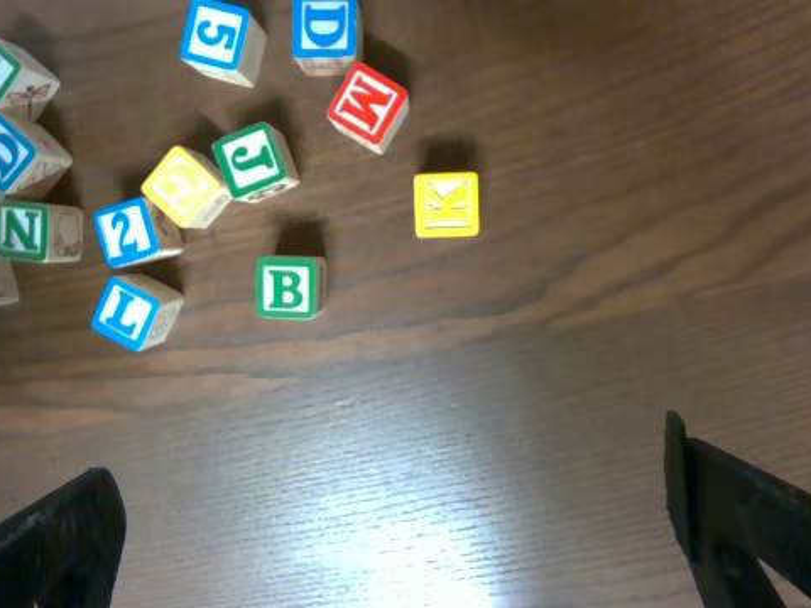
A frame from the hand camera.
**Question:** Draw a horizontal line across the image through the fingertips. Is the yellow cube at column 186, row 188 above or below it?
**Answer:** above

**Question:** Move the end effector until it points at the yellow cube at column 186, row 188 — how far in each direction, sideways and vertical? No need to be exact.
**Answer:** left: 0.10 meters, then up: 0.01 meters

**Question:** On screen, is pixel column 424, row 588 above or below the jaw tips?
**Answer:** below

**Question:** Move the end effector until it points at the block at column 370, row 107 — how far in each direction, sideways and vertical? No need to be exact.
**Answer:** left: 0.00 meters, then up: 0.05 meters

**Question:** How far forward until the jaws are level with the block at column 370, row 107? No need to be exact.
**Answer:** 0.20 meters

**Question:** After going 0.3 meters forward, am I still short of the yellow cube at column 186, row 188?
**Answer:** no

